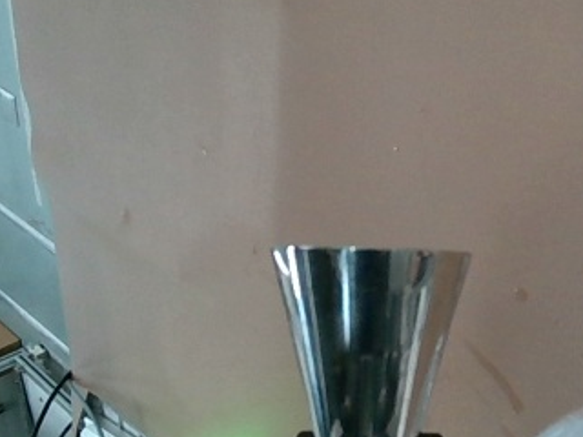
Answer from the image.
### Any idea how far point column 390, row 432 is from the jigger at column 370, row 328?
Somewhere around 2.2 cm.

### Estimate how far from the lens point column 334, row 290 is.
I'd say 13.4 cm.

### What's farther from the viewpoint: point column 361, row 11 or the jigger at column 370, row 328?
Farther: point column 361, row 11

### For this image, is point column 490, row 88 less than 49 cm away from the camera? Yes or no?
yes

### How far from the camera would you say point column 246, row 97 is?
Its depth is about 47.8 cm.

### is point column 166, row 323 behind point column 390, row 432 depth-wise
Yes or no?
yes

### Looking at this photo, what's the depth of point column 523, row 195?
It's 34.4 cm away.

